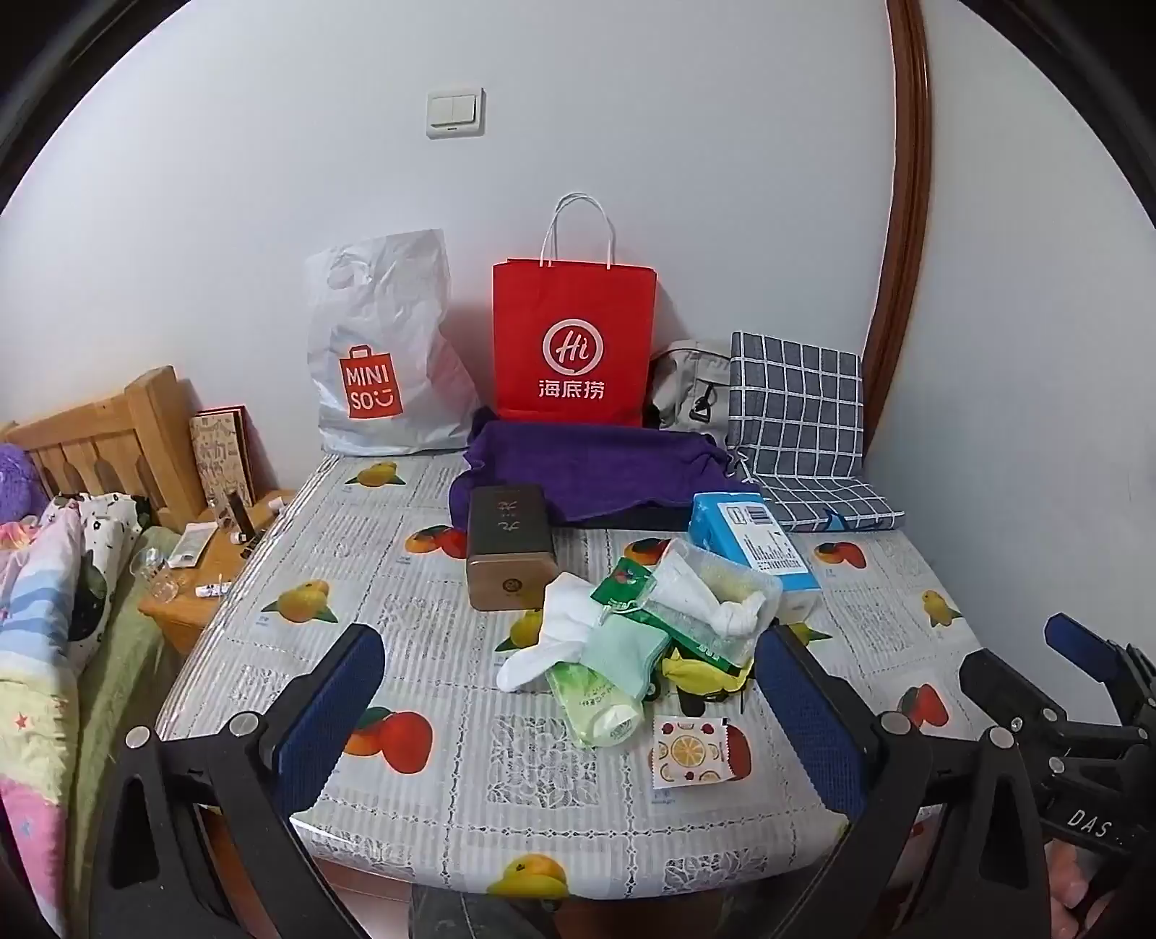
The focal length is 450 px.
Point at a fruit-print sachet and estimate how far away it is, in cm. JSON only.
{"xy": [687, 752], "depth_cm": 29.0}
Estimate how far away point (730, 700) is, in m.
0.336
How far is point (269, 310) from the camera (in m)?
0.623
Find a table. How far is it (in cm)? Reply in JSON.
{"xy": [463, 795], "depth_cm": 25.7}
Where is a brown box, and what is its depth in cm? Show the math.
Location: (506, 550)
Edges: (466, 549), (554, 546)
Span in pixels = √((554 - 466)² + (549 - 546)²) = 88 px
Actual span ≈ 7.8 cm
Distance = focal length · actual span / span in pixels = 450 · 7.8 / 88 = 39.9 cm
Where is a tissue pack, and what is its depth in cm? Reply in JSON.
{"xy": [752, 542], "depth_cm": 42.1}
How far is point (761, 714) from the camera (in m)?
0.322
